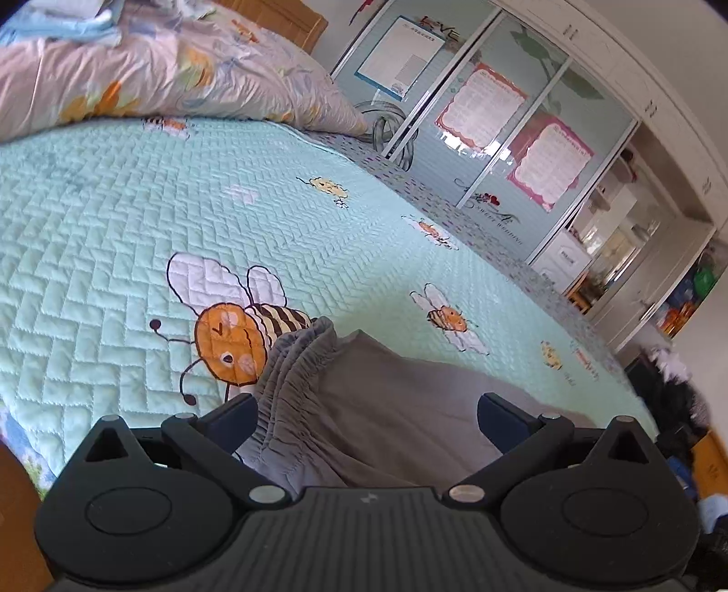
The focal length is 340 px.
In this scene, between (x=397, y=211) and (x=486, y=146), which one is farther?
(x=486, y=146)

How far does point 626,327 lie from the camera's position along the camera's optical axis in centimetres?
237.1

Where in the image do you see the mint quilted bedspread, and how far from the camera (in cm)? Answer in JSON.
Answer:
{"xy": [113, 218], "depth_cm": 22.6}

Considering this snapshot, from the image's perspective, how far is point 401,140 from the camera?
2.31 m

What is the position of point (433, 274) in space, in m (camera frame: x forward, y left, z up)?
(0.588, -0.115, 0.070)

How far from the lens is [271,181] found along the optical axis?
0.49m

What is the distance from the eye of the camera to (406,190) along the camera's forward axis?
115.3cm

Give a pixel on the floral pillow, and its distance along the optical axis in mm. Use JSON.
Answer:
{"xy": [159, 68], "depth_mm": 345}

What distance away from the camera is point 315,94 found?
0.93m

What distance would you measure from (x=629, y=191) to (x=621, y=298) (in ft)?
3.43

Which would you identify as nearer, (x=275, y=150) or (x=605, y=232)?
(x=275, y=150)

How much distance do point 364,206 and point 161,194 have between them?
428 mm

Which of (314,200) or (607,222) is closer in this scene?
(314,200)

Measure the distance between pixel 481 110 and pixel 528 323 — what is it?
207.8 cm

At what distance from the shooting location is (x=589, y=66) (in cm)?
161.9

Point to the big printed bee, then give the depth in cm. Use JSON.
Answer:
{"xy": [232, 339], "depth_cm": 22.2}

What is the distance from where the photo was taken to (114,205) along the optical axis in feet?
0.78

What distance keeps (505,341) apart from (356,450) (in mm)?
423

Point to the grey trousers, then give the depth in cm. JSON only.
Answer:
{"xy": [401, 410], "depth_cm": 24.8}

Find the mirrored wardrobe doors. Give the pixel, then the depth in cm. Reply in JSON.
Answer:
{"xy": [478, 127], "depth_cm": 213.3}

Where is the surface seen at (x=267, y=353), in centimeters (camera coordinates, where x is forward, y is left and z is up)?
(23.5, 7.2, -2.8)

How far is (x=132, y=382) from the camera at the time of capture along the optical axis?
15.2 centimetres
